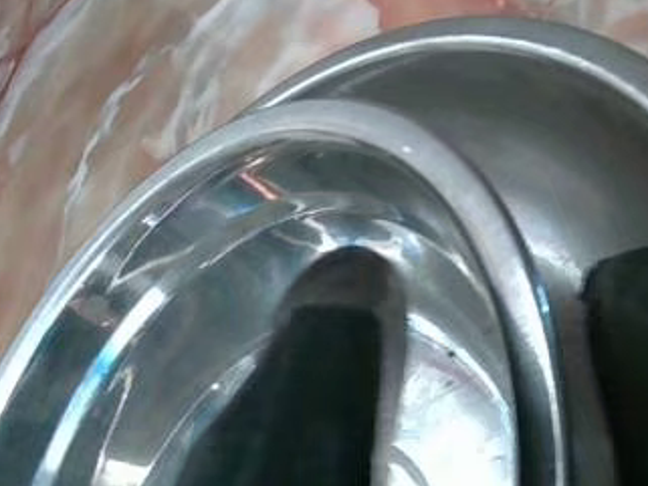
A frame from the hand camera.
i need the depth for the spot at pixel (515, 115)
I need it in inches. No need to be exact. Digits only.
6

How far is the spot at pixel (501, 281) to the spot at pixel (257, 277)? I need it in inches. No need to be exact. Digits only.
3

closest to cam between the spot at pixel (354, 57) and the spot at pixel (610, 128)?
spot at pixel (610, 128)

Work out how far the spot at pixel (507, 337) is from the camera's viewpoint. I need it in inches. No need to be exact. Digits only.
4

What depth does the camera see the spot at pixel (445, 343) at? I need it in inches. No need to be exact. Digits only.
6

Next: the spot at pixel (257, 277) or the spot at pixel (501, 281), which is closer to the camera?
spot at pixel (501, 281)

